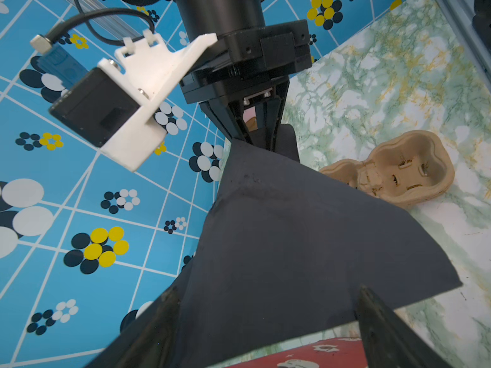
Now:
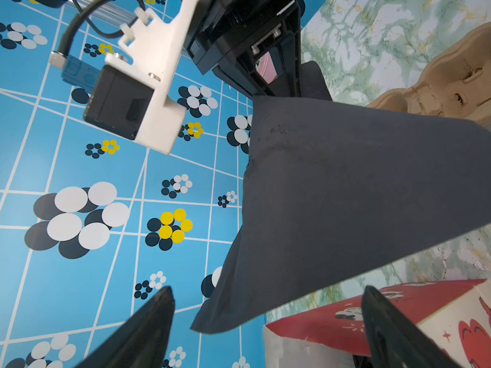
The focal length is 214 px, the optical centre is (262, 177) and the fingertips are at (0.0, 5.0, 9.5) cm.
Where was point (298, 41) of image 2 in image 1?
[283, 106]
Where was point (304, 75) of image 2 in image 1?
[281, 134]
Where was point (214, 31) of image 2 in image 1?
[213, 74]
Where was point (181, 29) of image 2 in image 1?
[186, 63]
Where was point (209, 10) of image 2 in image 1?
[215, 57]
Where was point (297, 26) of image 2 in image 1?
[284, 94]
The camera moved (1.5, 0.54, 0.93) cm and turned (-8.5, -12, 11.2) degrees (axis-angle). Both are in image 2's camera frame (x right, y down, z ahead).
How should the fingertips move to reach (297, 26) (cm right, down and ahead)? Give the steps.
Match in image 1: (284, 94)
Lens distortion: small, but non-square pixels can throw off triangulation
Depth ≈ 15.5 cm
Right of the camera ≈ 2.5 cm
Down from the camera ≈ -10.3 cm
From the fingertips = (right, down, depth) - fingertips = (2.5, -10.3, 15.5) - (0.0, 5.0, 9.5) = (2.5, -15.3, 6.0) cm
Between the fingers? no
